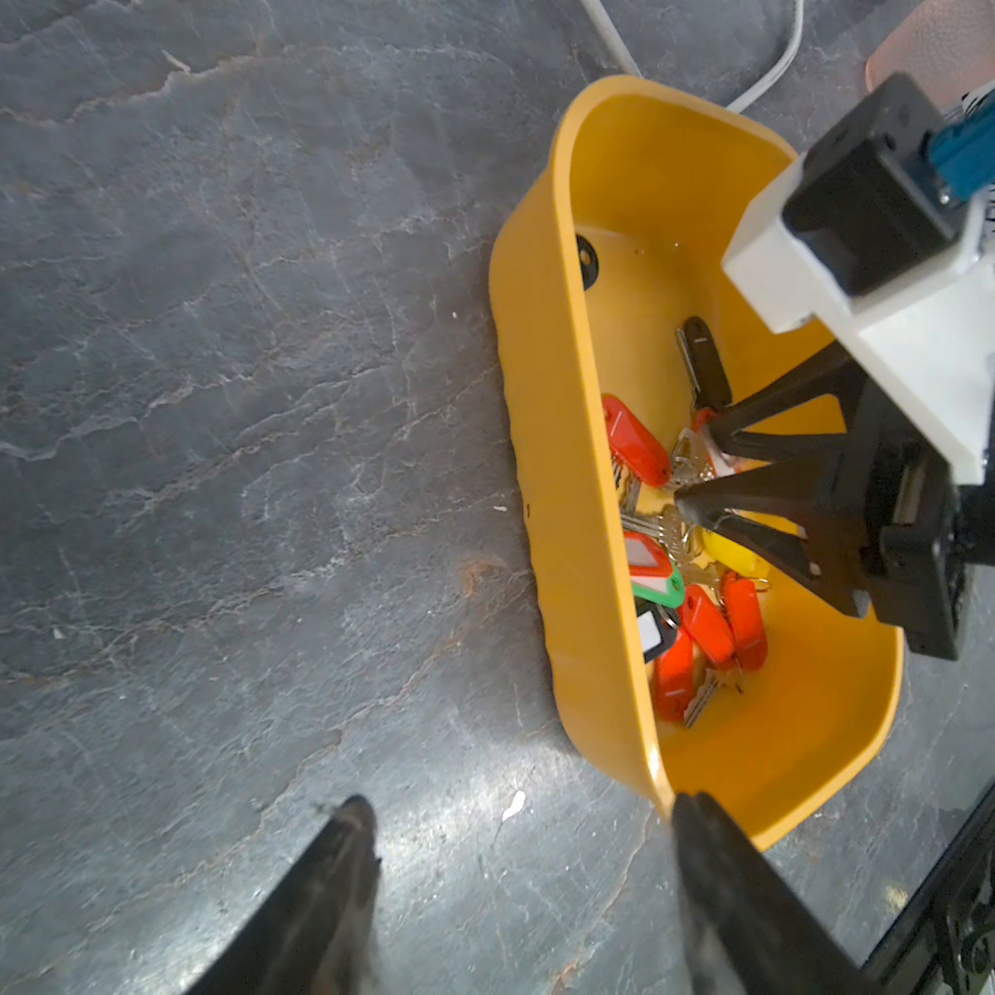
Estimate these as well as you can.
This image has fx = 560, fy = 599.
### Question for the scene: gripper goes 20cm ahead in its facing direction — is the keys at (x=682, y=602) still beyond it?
Nope

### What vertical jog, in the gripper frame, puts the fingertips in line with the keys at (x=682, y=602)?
Down 6.4cm

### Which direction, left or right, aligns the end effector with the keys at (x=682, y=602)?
Right

